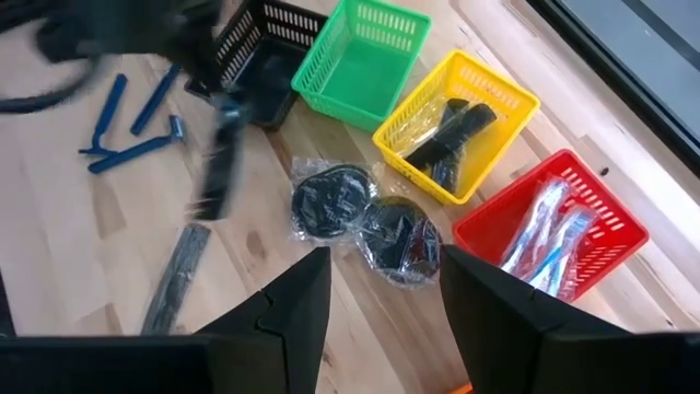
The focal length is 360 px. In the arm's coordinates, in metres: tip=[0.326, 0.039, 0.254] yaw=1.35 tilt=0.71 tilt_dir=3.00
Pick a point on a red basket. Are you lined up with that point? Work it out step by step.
Red basket: at (485, 230)
Spot straight below the gripper: (384, 305)
Gap right in the image ≈ 0.110 m
Gap up in the image ≈ 0.078 m
Image right, in the arm's axes = (cos(yaw), sin(yaw)) = (cos(1.35), sin(1.35)) = (0.219, 0.976)
Image up, in the arm's axes = (-sin(yaw), cos(yaw)) = (-0.976, 0.219)
Move = gap right × image right + gap up × image up = 0.110 × (0.219, 0.976) + 0.078 × (-0.976, 0.219) = (-0.052, 0.124) m
Target = tip + move = (0.326, 0.039) + (-0.052, 0.124) = (0.274, 0.163) m
Length of the move = √((-0.052)² + 0.124²) = 0.134 m
Lined up (within 0.02 m)? 0.134 ≥ 0.02, so no
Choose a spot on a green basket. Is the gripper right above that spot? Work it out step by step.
Green basket: at (351, 77)
Spot straight below the gripper: (384, 305)
Gap right in the image ≈ -0.035 m
Gap up in the image ≈ 0.279 m
Image right, in the arm's axes = (cos(yaw), sin(yaw)) = (cos(1.35), sin(1.35)) = (0.219, 0.976)
Image up, in the arm's axes = (-sin(yaw), cos(yaw)) = (-0.976, 0.219)
Move = gap right × image right + gap up × image up = -0.035 × (0.219, 0.976) + 0.279 × (-0.976, 0.219) = (-0.280, 0.027) m
Target = tip + move = (0.326, 0.039) + (-0.280, 0.027) = (0.046, 0.066) m
Length of the move = √((-0.280)² + 0.027²) = 0.281 m
Lined up (within 0.02 m)? 0.281 ≥ 0.02, so no
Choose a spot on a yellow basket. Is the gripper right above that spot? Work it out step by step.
Yellow basket: at (463, 78)
Spot straight below the gripper: (384, 305)
Gap right in the image ≈ 0.097 m
Gap up in the image ≈ 0.251 m
Image right, in the arm's axes = (cos(yaw), sin(yaw)) = (cos(1.35), sin(1.35)) = (0.219, 0.976)
Image up, in the arm's axes = (-sin(yaw), cos(yaw)) = (-0.976, 0.219)
Move = gap right × image right + gap up × image up = 0.097 × (0.219, 0.976) + 0.251 × (-0.976, 0.219) = (-0.224, 0.150) m
Target = tip + move = (0.326, 0.039) + (-0.224, 0.150) = (0.102, 0.189) m
Length of the move = √((-0.224)² + 0.150²) = 0.270 m
Lined up (within 0.02 m)? 0.270 ≥ 0.02, so no
